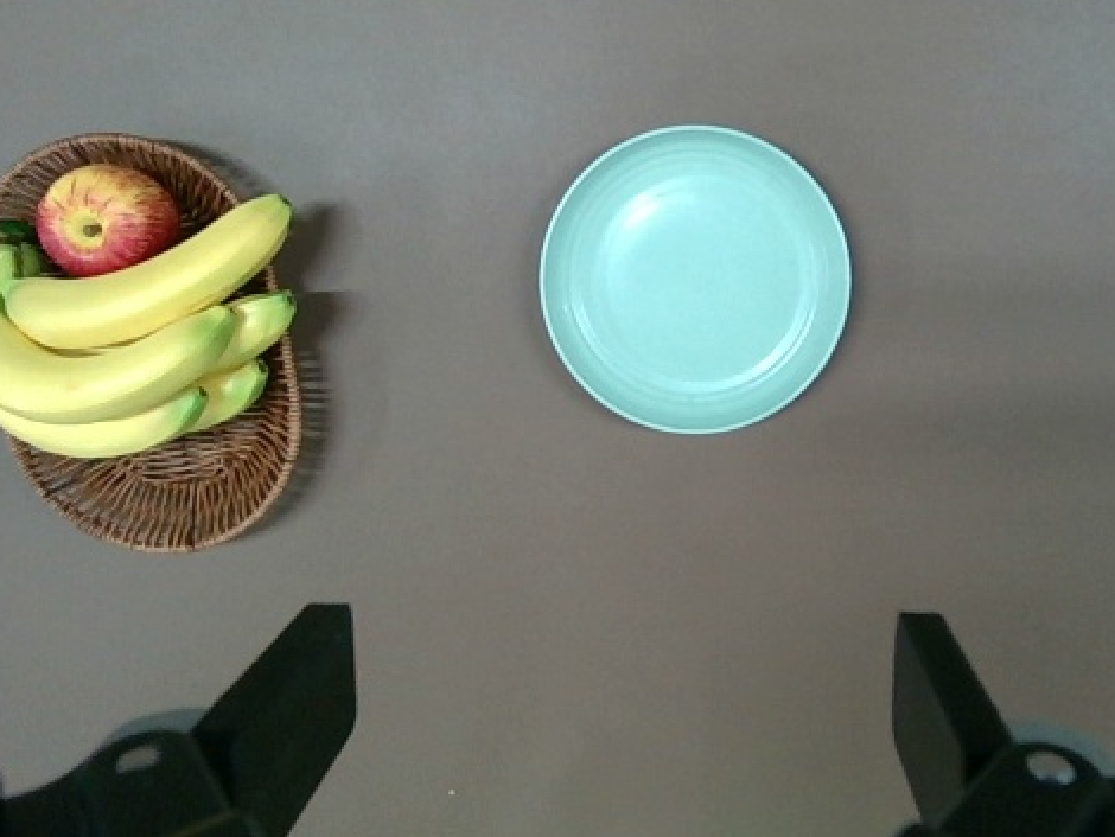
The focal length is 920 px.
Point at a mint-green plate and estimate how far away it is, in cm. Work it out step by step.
Location: (693, 266)
Endpoints: (542, 279), (850, 279)
Span in pixels = 850 - 542 = 308 px
True span ≈ 19.8 cm
Depth = focal length · true span / span in pixels = 920 · 19.8 / 308 = 59.1 cm
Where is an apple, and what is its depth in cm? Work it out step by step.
Location: (103, 219)
Endpoints: (93, 163), (120, 269)
Span in pixels = √((120 - 93)² + (269 - 163)²) = 109 px
True span ≈ 6.5 cm
Depth = focal length · true span / span in pixels = 920 · 6.5 / 109 = 54.9 cm
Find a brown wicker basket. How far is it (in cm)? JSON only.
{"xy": [183, 496], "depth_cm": 63.3}
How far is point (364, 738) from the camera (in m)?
0.67
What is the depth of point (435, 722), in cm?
66.7
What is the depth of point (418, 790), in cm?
67.6
